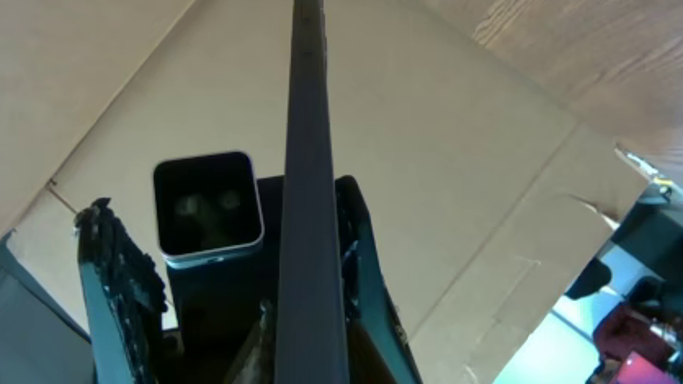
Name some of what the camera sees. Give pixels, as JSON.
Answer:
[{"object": "phone", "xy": [308, 190]}]

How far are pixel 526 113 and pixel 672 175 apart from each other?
23.6 cm

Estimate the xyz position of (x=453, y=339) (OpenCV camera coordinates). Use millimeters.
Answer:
(183, 240, 895)

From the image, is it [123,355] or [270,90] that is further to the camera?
[270,90]

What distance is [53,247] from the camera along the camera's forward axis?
2.985 feet

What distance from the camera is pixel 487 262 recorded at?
0.90 m

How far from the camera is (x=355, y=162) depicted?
0.89m

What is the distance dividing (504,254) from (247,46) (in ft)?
1.81

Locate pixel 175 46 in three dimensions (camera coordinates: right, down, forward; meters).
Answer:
(-0.285, -0.250, 0.888)

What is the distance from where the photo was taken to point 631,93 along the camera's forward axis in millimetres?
677

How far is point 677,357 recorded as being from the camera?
272.3 centimetres

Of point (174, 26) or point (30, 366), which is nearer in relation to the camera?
point (174, 26)

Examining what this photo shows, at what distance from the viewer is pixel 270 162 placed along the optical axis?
0.89 meters

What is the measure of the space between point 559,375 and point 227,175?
3697 millimetres

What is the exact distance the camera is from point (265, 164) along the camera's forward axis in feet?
2.91

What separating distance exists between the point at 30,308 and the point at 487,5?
9.890 ft

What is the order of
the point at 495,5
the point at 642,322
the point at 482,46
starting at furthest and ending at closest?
the point at 642,322
the point at 482,46
the point at 495,5

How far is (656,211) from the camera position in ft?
11.10
